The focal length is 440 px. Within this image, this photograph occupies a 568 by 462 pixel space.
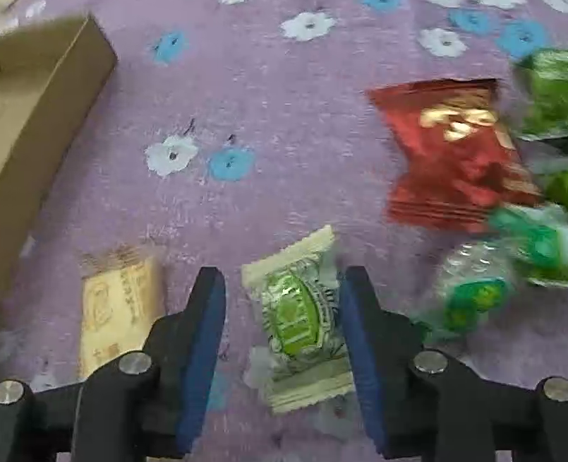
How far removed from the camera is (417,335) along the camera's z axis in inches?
3.53

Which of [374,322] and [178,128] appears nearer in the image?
[374,322]

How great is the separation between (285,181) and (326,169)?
0.017m

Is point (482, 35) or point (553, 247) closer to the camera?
point (553, 247)

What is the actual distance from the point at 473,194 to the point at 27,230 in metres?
0.201

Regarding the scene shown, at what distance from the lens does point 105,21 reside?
271 mm

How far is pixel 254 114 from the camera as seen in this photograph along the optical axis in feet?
0.614

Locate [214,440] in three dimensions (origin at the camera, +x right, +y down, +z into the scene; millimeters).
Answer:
(-23, 70, 131)

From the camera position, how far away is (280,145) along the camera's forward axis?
0.576 ft

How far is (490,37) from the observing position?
0.548 feet

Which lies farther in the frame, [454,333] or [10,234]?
[10,234]

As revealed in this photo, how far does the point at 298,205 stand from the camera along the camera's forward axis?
0.161 meters

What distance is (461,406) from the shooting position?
0.068 m

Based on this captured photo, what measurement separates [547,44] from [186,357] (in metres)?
0.190

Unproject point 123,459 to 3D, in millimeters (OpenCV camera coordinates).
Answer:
(-25, 37, 59)

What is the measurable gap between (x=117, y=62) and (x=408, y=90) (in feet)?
0.610

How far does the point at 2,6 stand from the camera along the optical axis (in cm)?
142.6

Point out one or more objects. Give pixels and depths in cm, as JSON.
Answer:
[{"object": "pale green-labelled snack", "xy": [296, 314], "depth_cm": 12.0}]
